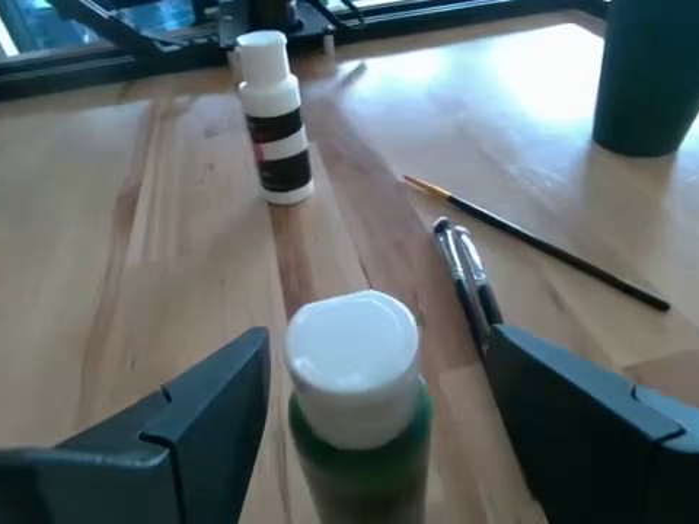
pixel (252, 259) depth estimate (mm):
267
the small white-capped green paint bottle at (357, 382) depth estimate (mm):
85
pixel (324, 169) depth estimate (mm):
336
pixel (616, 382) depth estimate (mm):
75
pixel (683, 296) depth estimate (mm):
222
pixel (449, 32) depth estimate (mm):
548
